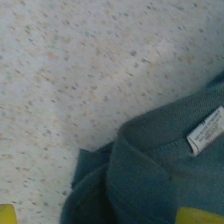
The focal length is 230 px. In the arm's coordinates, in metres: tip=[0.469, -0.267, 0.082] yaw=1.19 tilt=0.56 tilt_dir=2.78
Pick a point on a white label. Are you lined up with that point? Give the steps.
White label: pixel (207, 130)
Spot straight below the gripper: (95, 203)
Error right in the image ≈ 0.069 m
Error up in the image ≈ 0.041 m
Image right, in the arm's axes = (cos(yaw), sin(yaw)) = (cos(1.19), sin(1.19)) = (0.372, 0.928)
Image up, in the arm's axes = (-sin(yaw), cos(yaw)) = (-0.928, 0.372)
Move = error right × image right + error up × image up = 0.069 × (0.372, 0.928) + 0.041 × (-0.928, 0.372) = (-0.012, 0.079) m
New position = tip + move = (0.469, -0.267) + (-0.012, 0.079) = (0.457, -0.188) m
Distance to move = √((-0.012)² + 0.079²) = 0.080 m
Lined up (within 0.02 m)? 0.080 ≥ 0.02, so no
